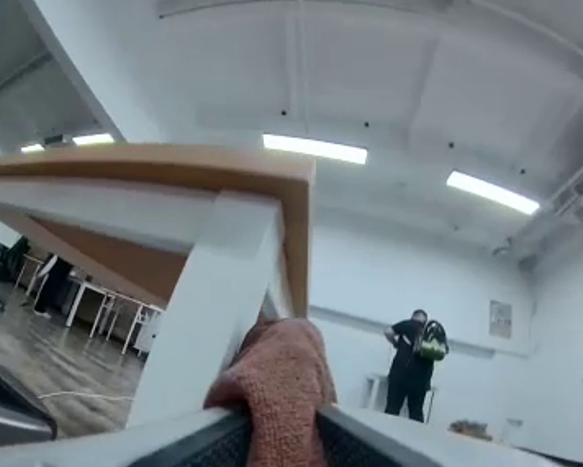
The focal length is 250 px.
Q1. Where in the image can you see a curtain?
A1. Not in the image

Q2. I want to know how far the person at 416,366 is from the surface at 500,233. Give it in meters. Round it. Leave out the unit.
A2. 2.7

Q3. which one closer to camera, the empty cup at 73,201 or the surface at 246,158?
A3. Not in frame

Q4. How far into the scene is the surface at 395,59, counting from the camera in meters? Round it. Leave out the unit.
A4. 2.2

